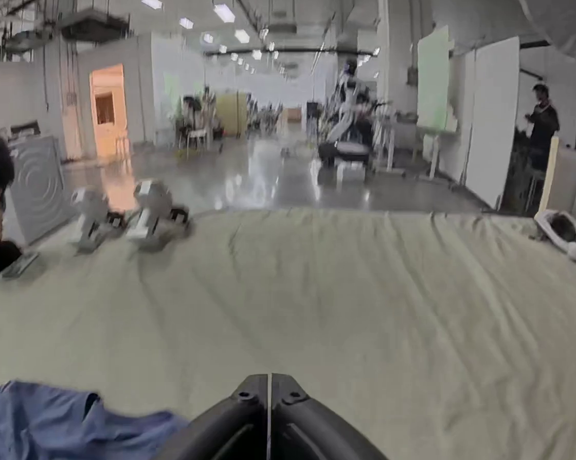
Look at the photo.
Question: Distance of the point at (x=346, y=154) relative to the point at (x=92, y=109)? Give it in m. A rough figure will do.
Answer: 6.0 metres.

Question: am i right that the point at (x=316, y=246) is further from camera than the point at (x=376, y=336)
Answer: Yes.

Question: how far away is the point at (x=346, y=154) from the camera in this shot
Give it in m. A rough figure will do.
Answer: 3.7 metres.

Question: The point at (x=289, y=42): more than 3 metres from the lens or not?
Answer: Yes.

Question: If I drew a straight line from the point at (x=289, y=42) to the point at (x=316, y=246), how long would it be? Give it in m. A rough figure will do.
Answer: 7.2 metres.

